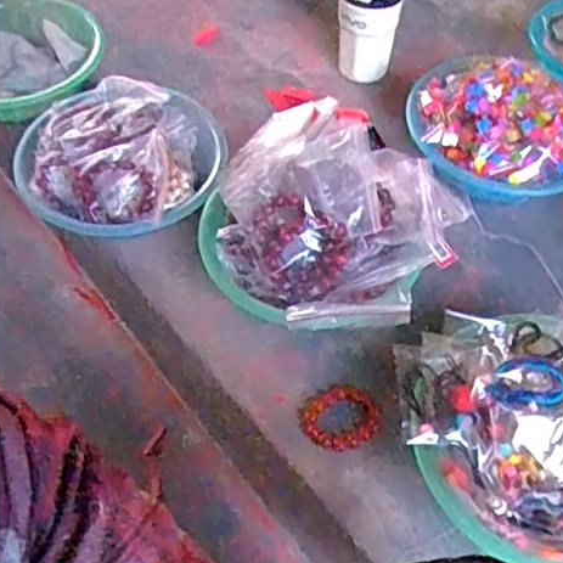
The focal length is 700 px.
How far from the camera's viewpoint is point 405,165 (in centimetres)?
75.7

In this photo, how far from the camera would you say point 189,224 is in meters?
0.79

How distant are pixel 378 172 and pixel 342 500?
328mm

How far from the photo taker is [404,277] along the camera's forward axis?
0.69m

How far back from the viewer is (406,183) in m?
0.74

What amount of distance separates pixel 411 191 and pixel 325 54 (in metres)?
0.35

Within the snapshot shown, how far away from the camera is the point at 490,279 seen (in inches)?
31.37

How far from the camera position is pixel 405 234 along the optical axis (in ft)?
2.32

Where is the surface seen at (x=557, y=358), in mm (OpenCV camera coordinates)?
(253, 70, 646)

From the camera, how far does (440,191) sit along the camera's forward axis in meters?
0.77

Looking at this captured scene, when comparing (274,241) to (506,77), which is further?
(506,77)

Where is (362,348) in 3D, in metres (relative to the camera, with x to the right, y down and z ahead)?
(0.085, 0.070, 0.739)

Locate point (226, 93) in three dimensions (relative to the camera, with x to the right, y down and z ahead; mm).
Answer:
(-80, -275, 1014)

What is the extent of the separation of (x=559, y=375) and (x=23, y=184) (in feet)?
2.01

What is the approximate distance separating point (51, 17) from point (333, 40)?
0.41 meters

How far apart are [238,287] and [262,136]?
187 millimetres

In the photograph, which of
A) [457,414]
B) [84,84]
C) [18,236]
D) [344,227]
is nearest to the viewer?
[457,414]

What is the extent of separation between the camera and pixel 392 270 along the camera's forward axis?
2.282ft

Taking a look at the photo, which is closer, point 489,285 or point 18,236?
point 489,285

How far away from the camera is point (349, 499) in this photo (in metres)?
0.66

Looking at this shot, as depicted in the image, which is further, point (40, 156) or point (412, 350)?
point (40, 156)

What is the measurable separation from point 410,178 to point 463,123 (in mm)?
129

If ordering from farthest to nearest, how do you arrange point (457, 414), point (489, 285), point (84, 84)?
point (84, 84) > point (489, 285) > point (457, 414)
